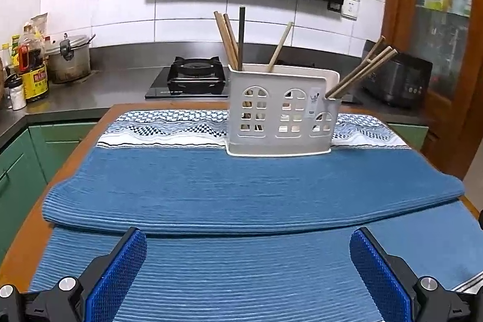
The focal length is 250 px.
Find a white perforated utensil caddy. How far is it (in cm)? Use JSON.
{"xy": [281, 114], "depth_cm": 38.9}
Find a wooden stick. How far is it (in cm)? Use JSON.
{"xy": [272, 64], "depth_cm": 39.8}
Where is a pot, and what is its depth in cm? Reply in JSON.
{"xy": [69, 58], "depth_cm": 75.5}
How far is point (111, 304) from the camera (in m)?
0.07
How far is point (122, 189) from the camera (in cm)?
31.9
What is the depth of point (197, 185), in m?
0.35
